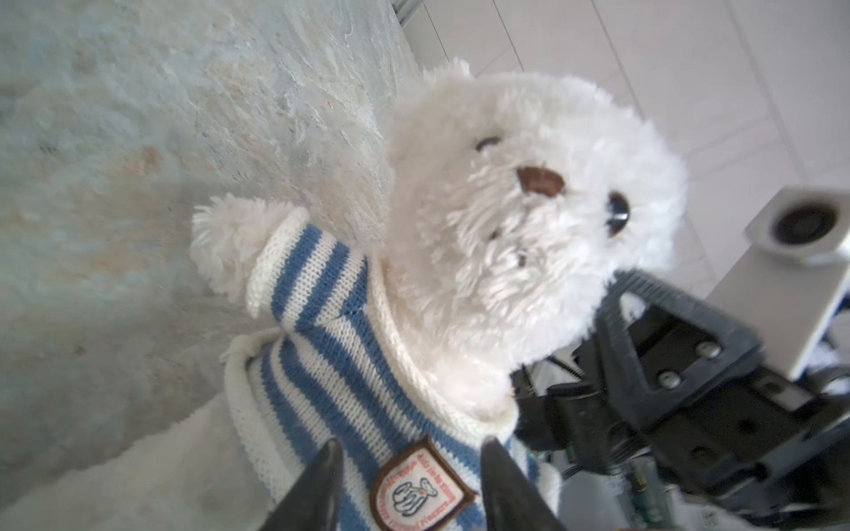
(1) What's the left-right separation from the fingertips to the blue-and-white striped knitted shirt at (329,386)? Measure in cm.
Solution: Close to 3.3 cm to the left.
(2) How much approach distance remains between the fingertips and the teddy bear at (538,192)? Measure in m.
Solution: 0.039 m in the pointing direction.
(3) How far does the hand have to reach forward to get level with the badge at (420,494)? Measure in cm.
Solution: Still 0.9 cm.
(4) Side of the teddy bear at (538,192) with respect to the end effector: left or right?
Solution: Right!
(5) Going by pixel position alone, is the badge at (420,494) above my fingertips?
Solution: No.
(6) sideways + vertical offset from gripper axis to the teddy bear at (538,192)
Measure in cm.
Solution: Shift 4.4 cm to the right and 6.8 cm up.
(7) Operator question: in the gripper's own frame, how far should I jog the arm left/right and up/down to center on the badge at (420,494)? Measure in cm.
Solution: Aligning the claw with the badge at (420,494) in the gripper's own frame takes 0.5 cm to the right and 3.5 cm down.
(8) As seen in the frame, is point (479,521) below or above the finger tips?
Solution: In the frame, point (479,521) is below the finger tips.
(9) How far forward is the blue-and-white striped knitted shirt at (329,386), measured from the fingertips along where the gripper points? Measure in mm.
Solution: 32 mm.
